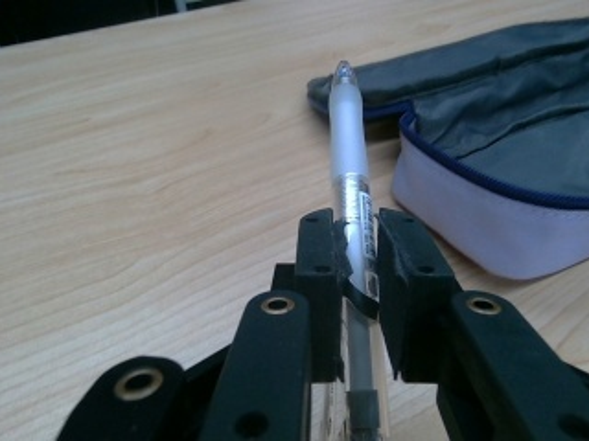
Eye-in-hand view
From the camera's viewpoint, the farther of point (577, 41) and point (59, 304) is point (577, 41).
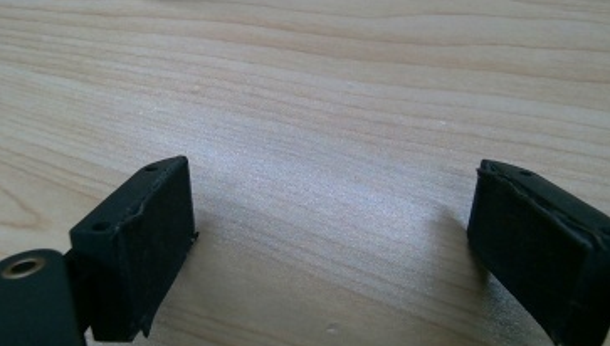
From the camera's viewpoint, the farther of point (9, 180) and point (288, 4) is point (288, 4).
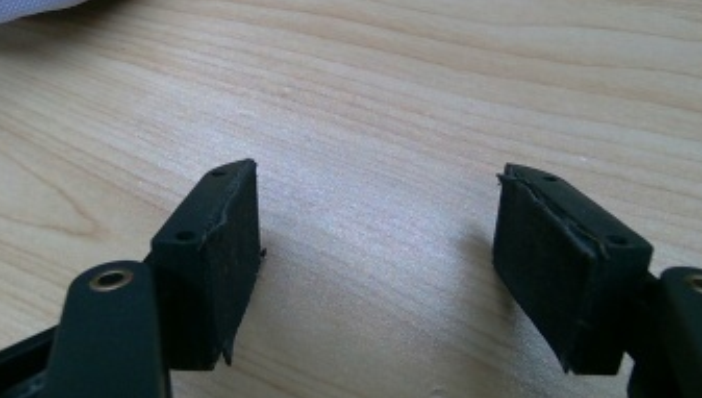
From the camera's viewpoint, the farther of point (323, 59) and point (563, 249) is point (323, 59).
